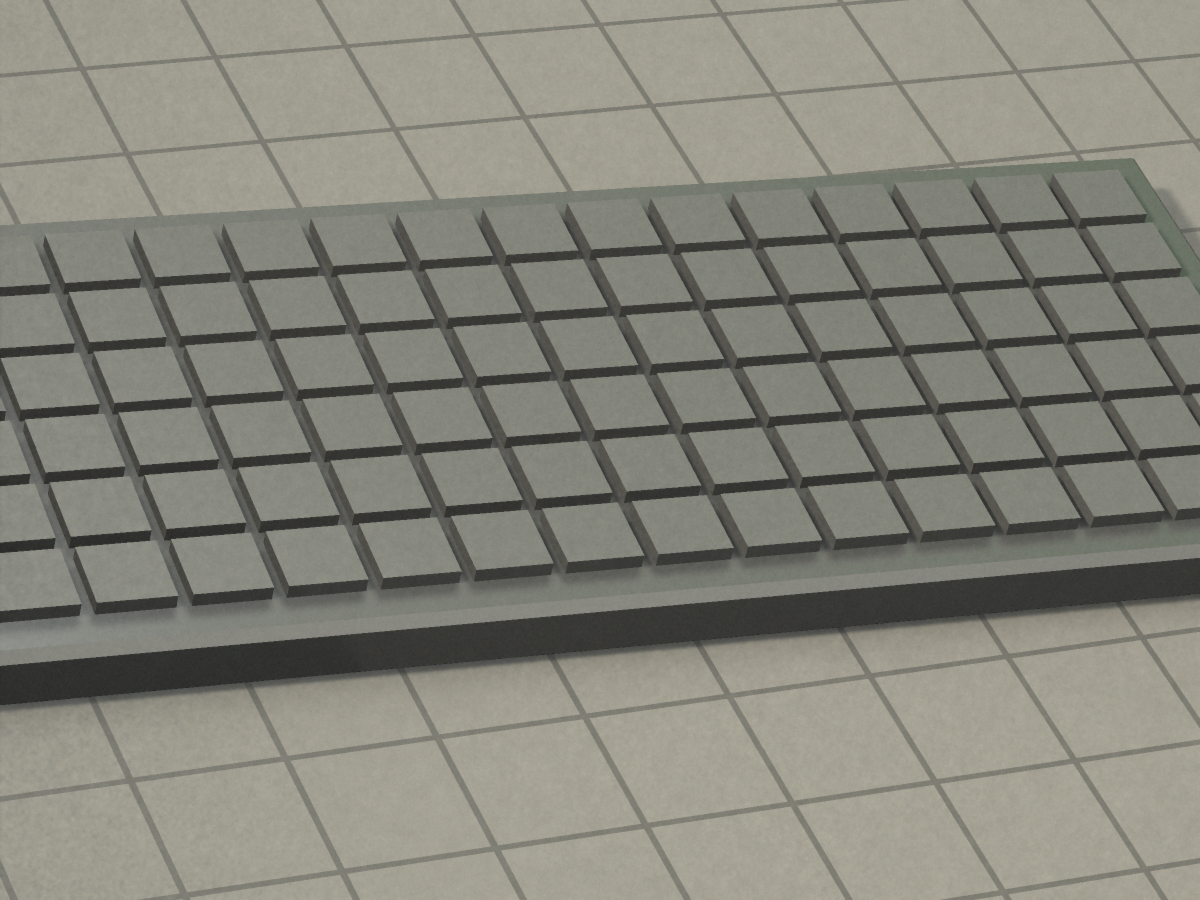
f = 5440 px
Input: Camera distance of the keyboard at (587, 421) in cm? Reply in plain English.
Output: That's 109.2 centimeters.
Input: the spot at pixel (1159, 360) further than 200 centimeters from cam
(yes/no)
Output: No
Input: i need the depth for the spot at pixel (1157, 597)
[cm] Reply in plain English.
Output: About 110.4 centimeters from the camera.
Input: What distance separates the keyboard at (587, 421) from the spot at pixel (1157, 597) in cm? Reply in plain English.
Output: Straight line: 12.2 centimeters.
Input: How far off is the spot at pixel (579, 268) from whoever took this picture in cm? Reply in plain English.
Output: I'd estimate 112.9 centimeters.
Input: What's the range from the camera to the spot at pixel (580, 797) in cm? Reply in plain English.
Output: It's roughly 102.8 centimeters from the lens.
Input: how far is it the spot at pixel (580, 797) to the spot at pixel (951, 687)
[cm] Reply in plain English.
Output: About 8.8 centimeters apart.
